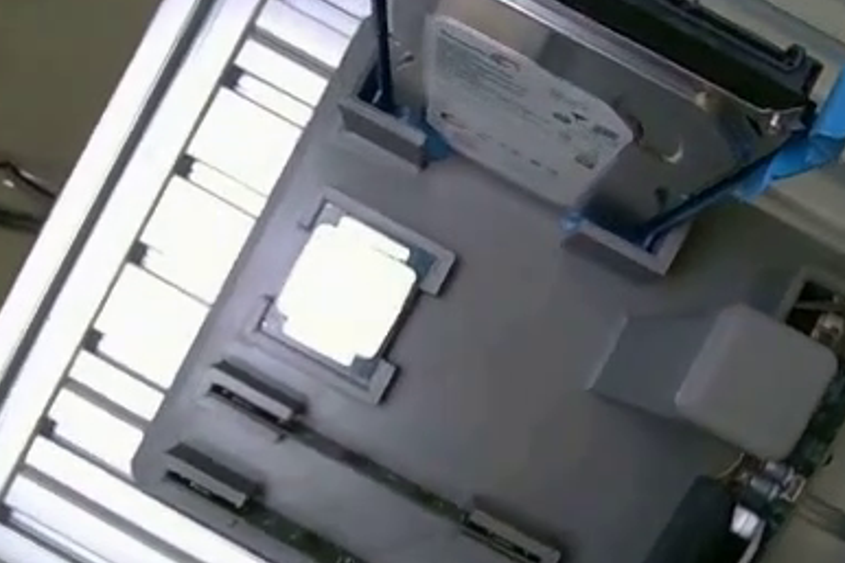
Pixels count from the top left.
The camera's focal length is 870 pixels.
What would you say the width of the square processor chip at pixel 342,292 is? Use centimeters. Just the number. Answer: 4.3
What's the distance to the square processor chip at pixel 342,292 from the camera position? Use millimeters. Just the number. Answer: 317
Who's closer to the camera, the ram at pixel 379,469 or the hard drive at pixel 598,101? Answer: hard drive
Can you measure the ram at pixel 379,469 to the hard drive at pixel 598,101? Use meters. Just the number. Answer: 0.169
